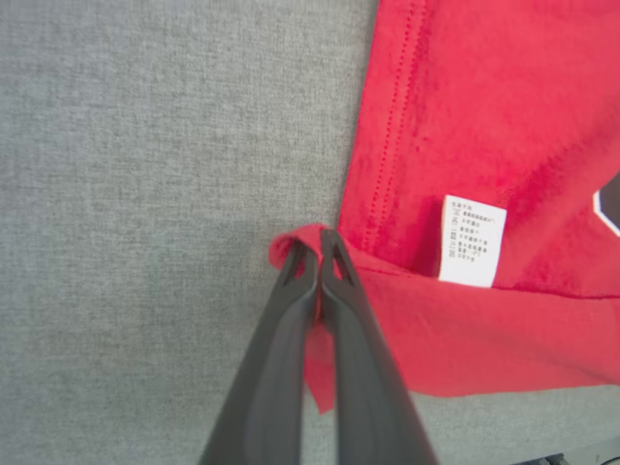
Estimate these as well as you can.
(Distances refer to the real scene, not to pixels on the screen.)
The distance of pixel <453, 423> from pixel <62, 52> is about 23.1 centimeters.
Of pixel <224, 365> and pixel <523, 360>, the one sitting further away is pixel <523, 360>.
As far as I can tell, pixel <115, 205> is 11.0 centimeters from the camera.
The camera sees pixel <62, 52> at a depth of 10.3 centimeters.
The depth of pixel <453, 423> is 15.9 centimeters.
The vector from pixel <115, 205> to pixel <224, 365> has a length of 7.4 centimeters.
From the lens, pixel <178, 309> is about 11.9 centimeters away.
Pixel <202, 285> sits 12.0 centimeters from the camera.
